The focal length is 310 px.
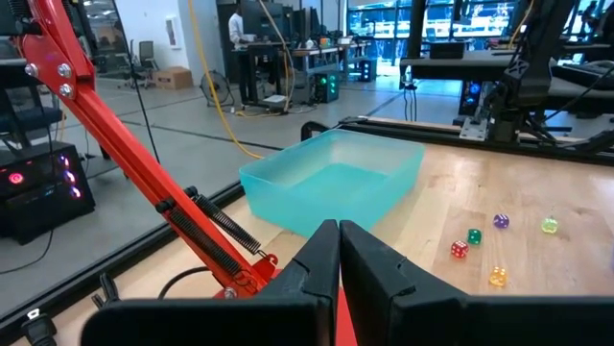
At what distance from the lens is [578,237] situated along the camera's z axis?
37.6 centimetres

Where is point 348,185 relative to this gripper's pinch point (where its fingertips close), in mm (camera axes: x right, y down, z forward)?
(56, -2, 418)

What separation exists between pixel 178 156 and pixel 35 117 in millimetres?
1096

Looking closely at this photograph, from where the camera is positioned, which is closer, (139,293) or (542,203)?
(139,293)

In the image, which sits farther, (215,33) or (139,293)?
(215,33)

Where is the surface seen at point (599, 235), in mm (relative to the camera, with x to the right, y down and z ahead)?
(355, 73, 377)

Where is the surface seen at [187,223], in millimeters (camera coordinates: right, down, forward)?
(-80, 31, 202)

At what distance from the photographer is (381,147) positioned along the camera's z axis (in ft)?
1.812

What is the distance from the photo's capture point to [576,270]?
326 mm

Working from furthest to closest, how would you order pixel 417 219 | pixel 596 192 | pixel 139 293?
pixel 596 192, pixel 417 219, pixel 139 293

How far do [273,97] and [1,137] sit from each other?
315.0 cm

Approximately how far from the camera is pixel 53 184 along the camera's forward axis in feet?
6.403

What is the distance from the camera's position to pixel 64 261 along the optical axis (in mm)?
1651

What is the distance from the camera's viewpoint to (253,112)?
4.431m

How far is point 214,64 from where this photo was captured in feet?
17.079

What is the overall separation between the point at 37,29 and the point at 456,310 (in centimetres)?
28.3

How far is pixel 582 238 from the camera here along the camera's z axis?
0.374m

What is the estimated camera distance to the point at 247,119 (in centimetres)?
411.8

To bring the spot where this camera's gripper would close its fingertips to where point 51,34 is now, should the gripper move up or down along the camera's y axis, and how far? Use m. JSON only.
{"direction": "up", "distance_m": 0.114}

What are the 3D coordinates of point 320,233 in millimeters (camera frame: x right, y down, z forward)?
(3, 17, 95)

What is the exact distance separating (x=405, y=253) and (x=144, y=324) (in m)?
0.359

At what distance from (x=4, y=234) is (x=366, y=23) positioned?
15.160 feet

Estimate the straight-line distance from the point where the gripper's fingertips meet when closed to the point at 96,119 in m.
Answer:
0.194

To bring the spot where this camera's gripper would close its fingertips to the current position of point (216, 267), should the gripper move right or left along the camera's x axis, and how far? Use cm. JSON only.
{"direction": "left", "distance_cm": 7.1}

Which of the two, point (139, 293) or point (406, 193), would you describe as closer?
point (139, 293)

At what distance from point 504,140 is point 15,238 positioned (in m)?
2.544

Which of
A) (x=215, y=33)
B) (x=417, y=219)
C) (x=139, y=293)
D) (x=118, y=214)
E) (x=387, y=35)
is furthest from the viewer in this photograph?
(x=215, y=33)
